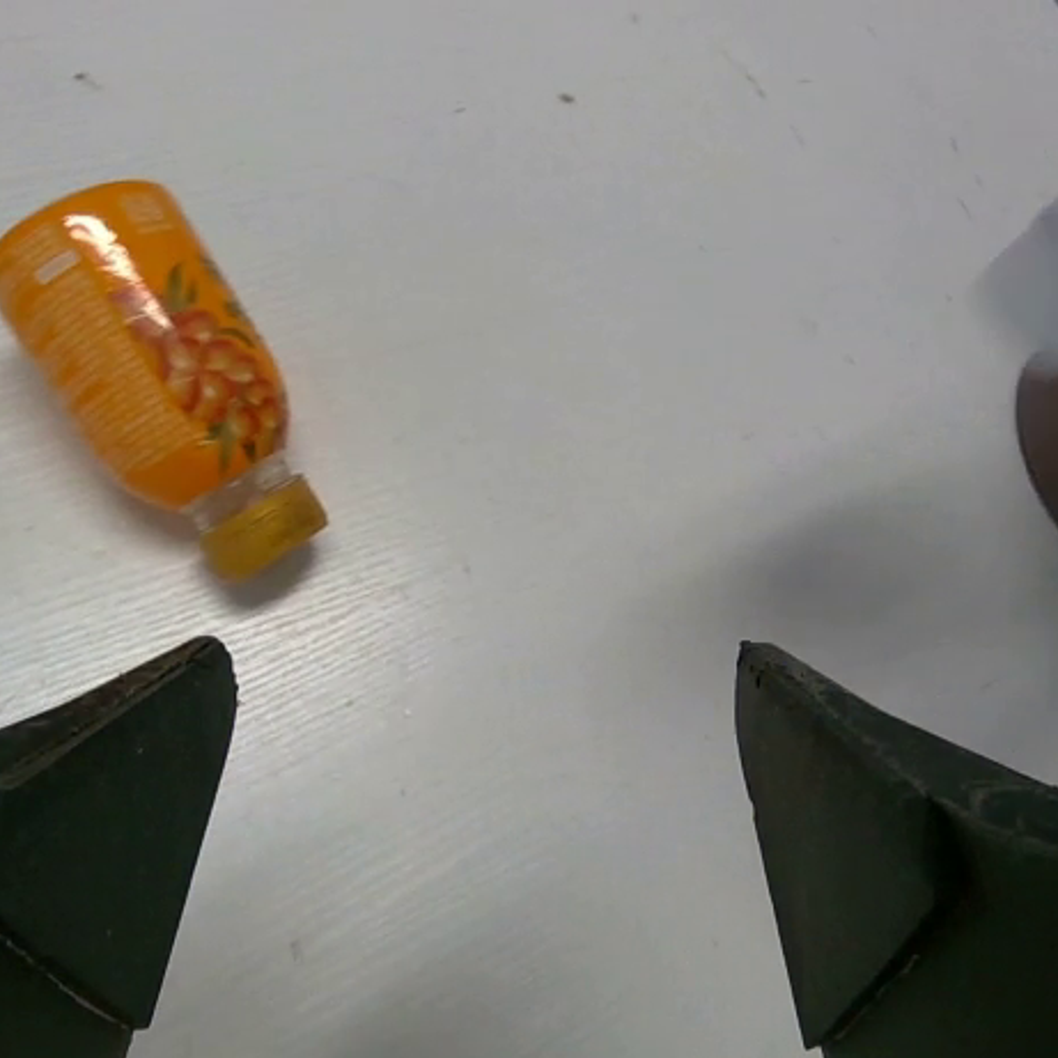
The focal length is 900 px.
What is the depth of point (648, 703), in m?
0.337
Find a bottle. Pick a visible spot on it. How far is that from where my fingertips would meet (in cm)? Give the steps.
Where the fingertips would meet: pixel (480, 661), depth ≈ 14.9 cm
Bottle: pixel (104, 285), depth ≈ 25.0 cm
Ahead = object depth - fingertip depth = 25.0 - 14.9 = 10.1 cm
Right of the fingertips ≈ -10.9 cm
Down from the fingertips ≈ -9.3 cm
Distance = √(ahead² + right² + down²) = √(10.1² + (-10.9)² + (-9.3)²) = 17.5 cm
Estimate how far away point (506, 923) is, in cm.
29.7
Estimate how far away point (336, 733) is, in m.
0.299
